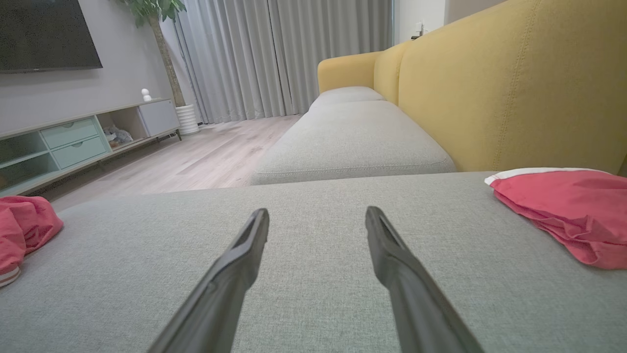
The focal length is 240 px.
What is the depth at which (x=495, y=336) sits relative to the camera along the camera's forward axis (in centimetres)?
17.1

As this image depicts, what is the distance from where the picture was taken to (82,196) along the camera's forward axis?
1638 mm

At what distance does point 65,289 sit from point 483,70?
824 millimetres

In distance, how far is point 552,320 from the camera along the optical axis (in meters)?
0.173

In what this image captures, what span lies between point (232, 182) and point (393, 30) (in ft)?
9.275

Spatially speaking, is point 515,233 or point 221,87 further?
point 221,87

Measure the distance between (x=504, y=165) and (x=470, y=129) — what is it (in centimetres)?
12.4

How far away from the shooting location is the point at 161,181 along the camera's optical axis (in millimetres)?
1689

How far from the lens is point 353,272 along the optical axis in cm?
23.5

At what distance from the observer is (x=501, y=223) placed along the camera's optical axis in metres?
0.278

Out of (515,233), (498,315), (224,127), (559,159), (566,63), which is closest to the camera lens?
(498,315)

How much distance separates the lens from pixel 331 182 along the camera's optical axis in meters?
0.456

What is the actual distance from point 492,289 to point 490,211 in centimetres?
13.5

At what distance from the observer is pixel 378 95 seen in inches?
69.22

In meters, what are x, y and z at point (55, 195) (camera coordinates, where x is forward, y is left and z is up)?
(1.711, 1.917, 0.004)

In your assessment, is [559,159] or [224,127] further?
[224,127]

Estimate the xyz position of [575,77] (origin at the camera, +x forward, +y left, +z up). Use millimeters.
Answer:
(426, -492, 223)

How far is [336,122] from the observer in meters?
0.940

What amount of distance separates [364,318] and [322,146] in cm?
56.3

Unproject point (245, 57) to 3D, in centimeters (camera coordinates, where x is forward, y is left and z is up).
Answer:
(335.9, 96.3, 194.5)

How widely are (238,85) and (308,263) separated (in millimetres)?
3858

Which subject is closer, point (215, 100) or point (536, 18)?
point (536, 18)

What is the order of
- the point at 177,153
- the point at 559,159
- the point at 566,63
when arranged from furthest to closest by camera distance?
the point at 177,153 → the point at 559,159 → the point at 566,63
